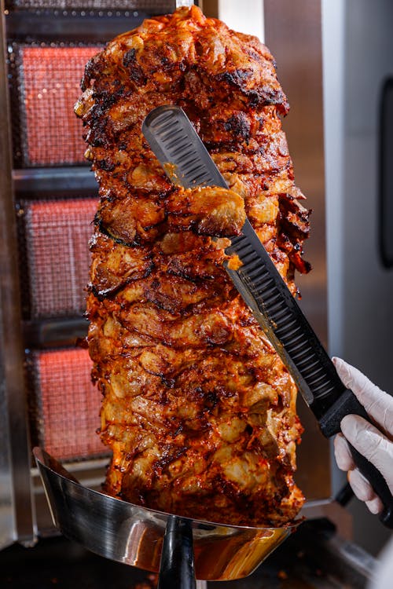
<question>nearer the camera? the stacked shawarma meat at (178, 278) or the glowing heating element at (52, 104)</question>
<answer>That would be the stacked shawarma meat.</answer>
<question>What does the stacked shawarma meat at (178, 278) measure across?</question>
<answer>My estimate is 17.7 centimetres.</answer>
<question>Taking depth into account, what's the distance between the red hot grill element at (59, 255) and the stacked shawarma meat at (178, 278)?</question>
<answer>Somewhere around 35.9 centimetres.</answer>
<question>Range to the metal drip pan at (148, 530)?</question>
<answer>82.3 centimetres or so.</answer>
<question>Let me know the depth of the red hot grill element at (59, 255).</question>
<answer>119.2 centimetres or so.</answer>
